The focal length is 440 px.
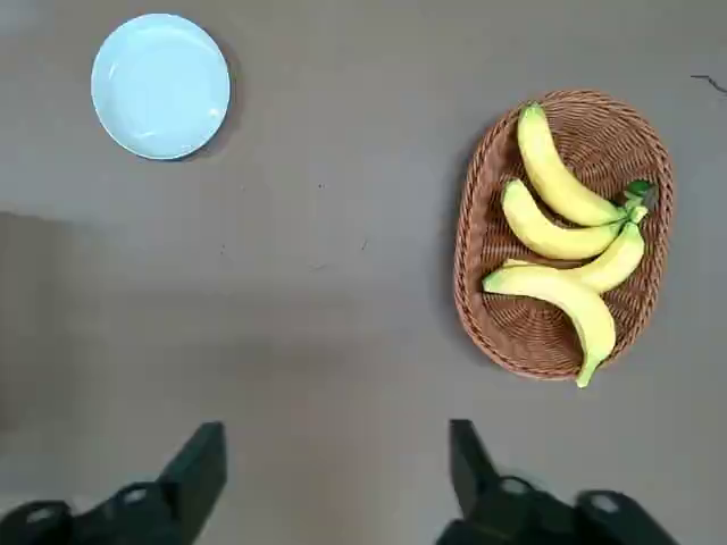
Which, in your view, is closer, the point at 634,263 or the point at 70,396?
the point at 634,263

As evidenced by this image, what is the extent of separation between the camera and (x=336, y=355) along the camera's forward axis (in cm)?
60.5

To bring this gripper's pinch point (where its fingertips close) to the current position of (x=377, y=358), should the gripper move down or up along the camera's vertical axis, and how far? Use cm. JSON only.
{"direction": "down", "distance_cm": 6.0}

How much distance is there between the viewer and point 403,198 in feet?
1.912

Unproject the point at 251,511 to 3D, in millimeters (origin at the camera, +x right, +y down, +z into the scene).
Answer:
(-163, 342, 630)

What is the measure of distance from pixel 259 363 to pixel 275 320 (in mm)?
65

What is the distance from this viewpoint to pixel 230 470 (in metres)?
0.626

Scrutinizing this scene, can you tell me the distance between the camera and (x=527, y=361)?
54.5cm

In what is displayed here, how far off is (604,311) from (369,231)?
0.302 m

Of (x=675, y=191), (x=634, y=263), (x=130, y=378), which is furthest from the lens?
(x=130, y=378)

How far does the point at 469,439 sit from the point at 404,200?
1.581ft

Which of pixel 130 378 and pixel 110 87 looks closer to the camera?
pixel 110 87

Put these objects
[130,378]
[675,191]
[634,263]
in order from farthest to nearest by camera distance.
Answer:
1. [130,378]
2. [675,191]
3. [634,263]

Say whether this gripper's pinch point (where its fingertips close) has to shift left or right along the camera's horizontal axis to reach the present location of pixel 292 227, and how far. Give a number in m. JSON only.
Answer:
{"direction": "left", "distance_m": 0.089}

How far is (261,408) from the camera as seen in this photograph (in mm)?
616

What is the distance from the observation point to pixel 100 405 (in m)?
0.624

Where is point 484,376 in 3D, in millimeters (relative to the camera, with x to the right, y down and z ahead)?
(163, 139, 598)

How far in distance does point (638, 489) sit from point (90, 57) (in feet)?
3.120

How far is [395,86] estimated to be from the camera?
0.571 meters

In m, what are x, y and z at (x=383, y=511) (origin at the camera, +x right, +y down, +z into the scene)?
(0.026, 0.337, 0.621)

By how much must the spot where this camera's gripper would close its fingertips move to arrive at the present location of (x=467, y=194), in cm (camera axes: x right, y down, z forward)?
(13.0, -15.0, 36.8)

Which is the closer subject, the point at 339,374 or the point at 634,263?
the point at 634,263

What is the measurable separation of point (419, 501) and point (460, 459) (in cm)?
56.5

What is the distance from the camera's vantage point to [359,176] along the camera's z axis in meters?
0.583

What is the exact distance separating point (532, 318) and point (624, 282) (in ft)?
0.388

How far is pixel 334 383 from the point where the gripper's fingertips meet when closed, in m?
0.464

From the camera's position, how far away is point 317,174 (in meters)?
0.585
